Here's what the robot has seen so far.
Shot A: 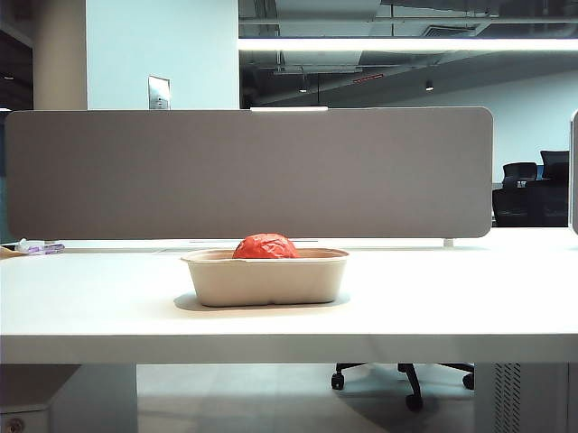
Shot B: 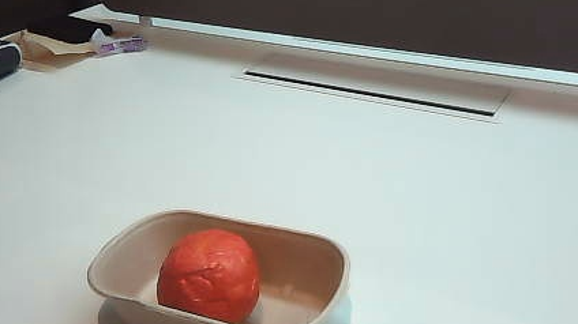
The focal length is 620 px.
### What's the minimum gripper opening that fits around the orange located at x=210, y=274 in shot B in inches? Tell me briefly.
It measures about 2.7 in.

